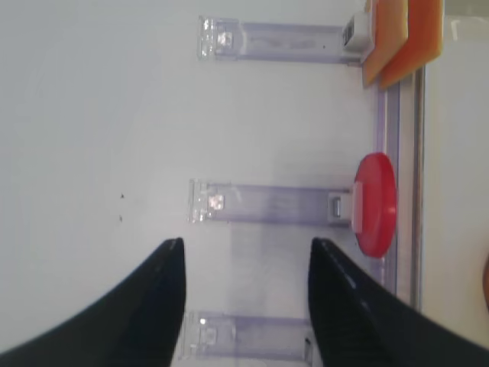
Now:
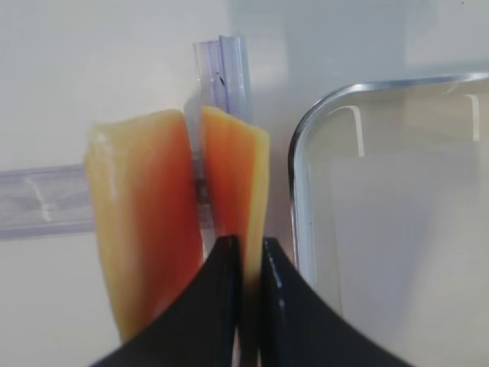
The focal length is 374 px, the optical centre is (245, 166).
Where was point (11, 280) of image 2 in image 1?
[247, 90]
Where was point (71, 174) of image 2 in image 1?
[300, 34]
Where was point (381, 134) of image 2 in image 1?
[463, 35]
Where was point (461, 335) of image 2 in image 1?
out of view
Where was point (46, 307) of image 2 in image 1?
[263, 110]
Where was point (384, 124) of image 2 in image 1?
[464, 30]
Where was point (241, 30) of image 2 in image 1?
out of view
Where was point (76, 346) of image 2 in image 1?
[273, 139]
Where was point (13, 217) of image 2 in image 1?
[261, 53]
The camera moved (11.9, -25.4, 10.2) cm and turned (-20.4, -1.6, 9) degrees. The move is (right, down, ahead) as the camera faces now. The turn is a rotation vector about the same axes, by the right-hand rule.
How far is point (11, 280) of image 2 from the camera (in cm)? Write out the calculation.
Same point in image 1: (247, 90)
Lens distortion: small
With the camera's turn undone = (247, 90) rotated by (20.4, 1.6, -9) degrees = (233, -66)
Shift in y = -66 - 280 = -346 px
Pixels from centre = -66 - 166 = -232 px
Depth = (focal length · move down - pixels from centre · move ahead) / shift = (374 · (-25.4) - (-232) · 10.2) / (-346) = (-9499.6 - (-2366.4)) / (-346) = -7133.2 / (-346) = 20.6 cm
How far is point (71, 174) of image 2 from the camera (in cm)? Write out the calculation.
Same point in image 1: (300, 34)
Lens distortion: small
With the camera's turn undone = (300, 34) rotated by (20.4, 1.6, -9) degrees = (286, -157)
Shift in y = -157 - 174 = -331 px
Pixels from centre = -157 - 166 = -323 px
Depth = (focal length · move down - pixels from centre · move ahead) / shift = (374 · (-25.4) - (-323) · 10.2) / (-331) = (-9499.6 - (-3294.6)) / (-331) = -6205 / (-331) = 18.7 cm
